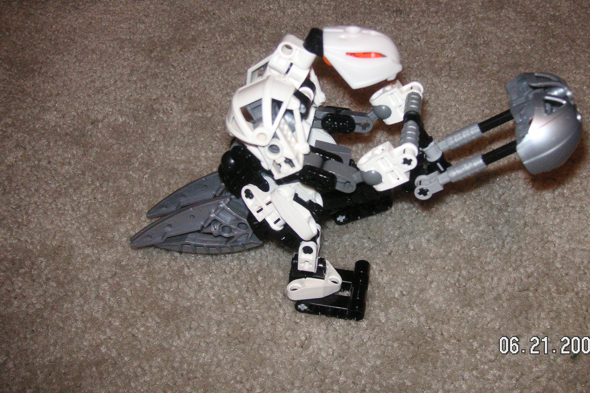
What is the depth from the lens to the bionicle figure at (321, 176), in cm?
32.1
